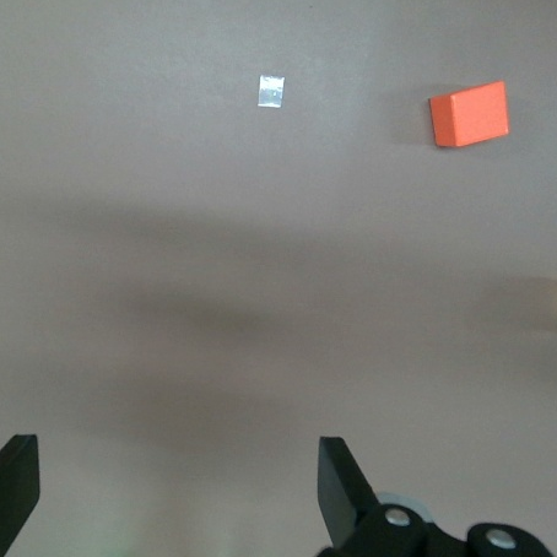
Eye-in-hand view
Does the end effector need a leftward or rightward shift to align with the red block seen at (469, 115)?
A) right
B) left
A
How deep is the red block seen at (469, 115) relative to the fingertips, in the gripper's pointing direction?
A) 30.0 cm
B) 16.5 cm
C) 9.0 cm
A
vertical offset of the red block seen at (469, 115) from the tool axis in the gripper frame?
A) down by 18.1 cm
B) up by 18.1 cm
B
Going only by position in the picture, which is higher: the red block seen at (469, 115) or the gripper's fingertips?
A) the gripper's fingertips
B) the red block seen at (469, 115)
B
